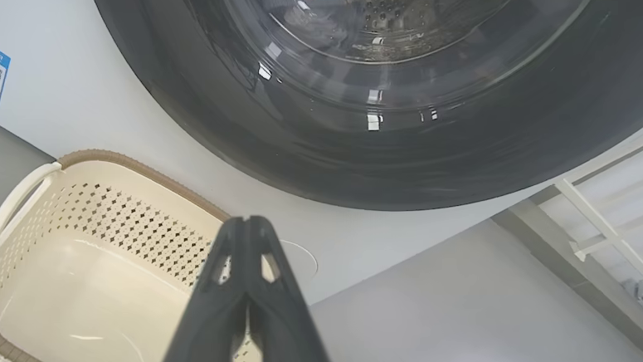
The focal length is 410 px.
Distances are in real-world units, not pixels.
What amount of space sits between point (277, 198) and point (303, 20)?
0.662ft

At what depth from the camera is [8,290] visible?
378 mm

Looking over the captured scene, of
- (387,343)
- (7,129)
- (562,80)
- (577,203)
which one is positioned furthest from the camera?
(577,203)

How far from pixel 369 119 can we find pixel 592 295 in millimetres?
1632

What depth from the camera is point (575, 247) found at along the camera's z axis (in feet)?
5.441

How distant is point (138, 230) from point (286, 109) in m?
0.250

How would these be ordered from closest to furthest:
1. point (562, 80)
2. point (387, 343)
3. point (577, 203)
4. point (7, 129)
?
point (562, 80)
point (7, 129)
point (387, 343)
point (577, 203)

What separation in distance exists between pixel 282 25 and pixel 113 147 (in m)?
0.238

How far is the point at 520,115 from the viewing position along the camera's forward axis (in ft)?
1.156

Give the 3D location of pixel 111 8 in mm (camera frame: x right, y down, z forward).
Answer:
(-166, -138, 296)

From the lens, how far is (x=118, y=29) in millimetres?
308

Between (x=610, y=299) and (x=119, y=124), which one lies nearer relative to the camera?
(x=119, y=124)

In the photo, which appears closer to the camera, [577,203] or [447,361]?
[447,361]

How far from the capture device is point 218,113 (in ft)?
1.187

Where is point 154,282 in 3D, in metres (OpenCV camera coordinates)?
(-0.213, 0.132, 0.507)

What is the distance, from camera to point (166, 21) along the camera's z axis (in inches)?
12.02

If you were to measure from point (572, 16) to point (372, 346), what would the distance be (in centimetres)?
60.3

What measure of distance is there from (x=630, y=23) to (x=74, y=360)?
56.2 cm

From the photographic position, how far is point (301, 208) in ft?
1.614

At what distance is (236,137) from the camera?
0.379m

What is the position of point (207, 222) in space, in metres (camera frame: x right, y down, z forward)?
(-0.133, 0.050, 0.471)

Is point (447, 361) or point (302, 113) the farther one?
point (447, 361)

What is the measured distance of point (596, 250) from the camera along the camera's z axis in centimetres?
166.0
